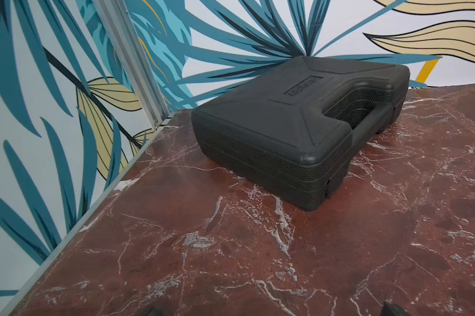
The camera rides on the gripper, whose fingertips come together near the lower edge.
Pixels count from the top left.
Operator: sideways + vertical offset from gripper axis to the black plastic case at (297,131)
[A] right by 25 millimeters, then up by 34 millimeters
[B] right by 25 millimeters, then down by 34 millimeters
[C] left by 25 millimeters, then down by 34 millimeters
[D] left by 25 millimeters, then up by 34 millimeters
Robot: [A]
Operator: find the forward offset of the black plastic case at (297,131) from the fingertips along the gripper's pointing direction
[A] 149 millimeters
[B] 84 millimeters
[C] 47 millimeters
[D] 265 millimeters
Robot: [A]
